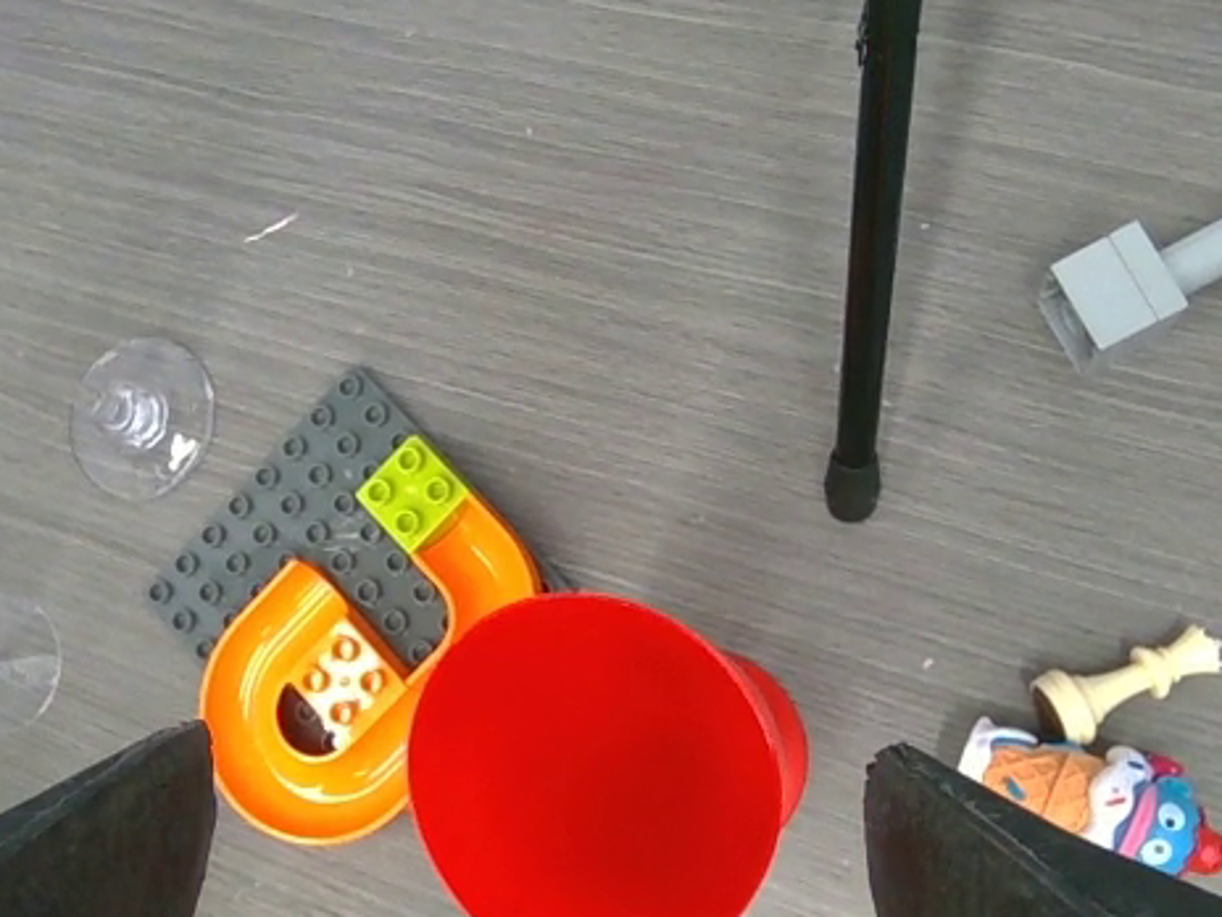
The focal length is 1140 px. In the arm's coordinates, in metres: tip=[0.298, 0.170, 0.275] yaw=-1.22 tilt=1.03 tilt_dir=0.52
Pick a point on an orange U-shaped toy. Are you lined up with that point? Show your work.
Orange U-shaped toy: at (301, 644)
Spot straight below the gripper: (670, 762)
Offset right in the picture: about -0.158 m
Offset up in the picture: about 0.044 m
Picture right, in the arm's axes = (cos(yaw), sin(yaw)) = (cos(-1.22), sin(-1.22)) = (0.344, -0.939)
Picture up, in the arm's axes = (-sin(yaw), cos(yaw)) = (0.939, 0.344)
Move = offset right * picture right + offset up * picture up = -0.158 * (0.344, -0.939) + 0.044 * (0.939, 0.344) = (-0.013, 0.163) m
Target = tip + move = (0.298, 0.170) + (-0.013, 0.163) = (0.285, 0.333) m
Distance to move = sqrt((-0.013)^2 + 0.163^2) = 0.164 m
Lined up (within 0.02 m)? 0.164 >= 0.02, so no
